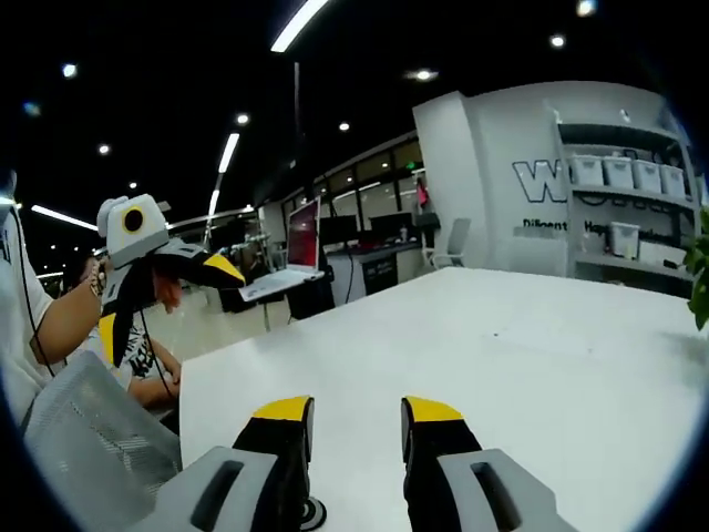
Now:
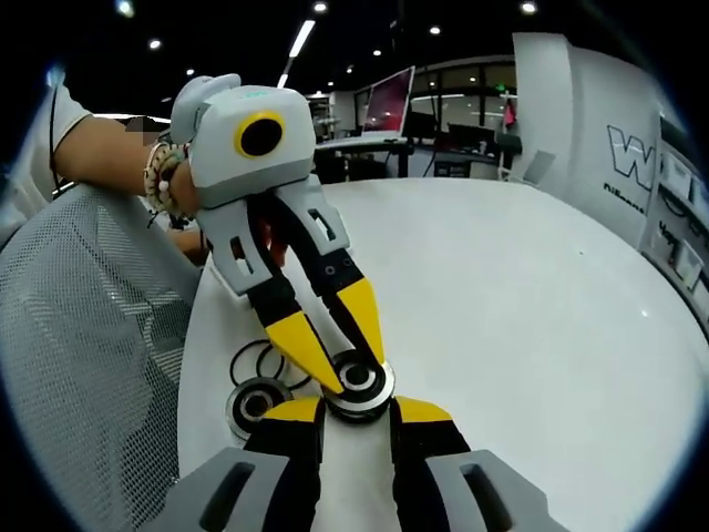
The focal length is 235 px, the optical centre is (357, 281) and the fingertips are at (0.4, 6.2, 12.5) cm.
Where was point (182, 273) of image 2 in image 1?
[163, 437]
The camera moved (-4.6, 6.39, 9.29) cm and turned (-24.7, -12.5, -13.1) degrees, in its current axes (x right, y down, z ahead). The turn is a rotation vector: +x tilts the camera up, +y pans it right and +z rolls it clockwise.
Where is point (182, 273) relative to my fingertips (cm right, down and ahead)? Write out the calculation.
In image 1: (163, 437)
Lens distortion: too large to triangulate
Depth by eye ≈ 22.4 cm
Right of the camera ≈ -21.0 cm
Down from the camera ≈ -1.0 cm
From the fingertips = (right, down, depth) - fingertips = (-21.0, -1.0, 22.4) - (0.4, 6.2, 12.5) = (-21.4, -7.2, 9.9) cm
Between the fingers? no
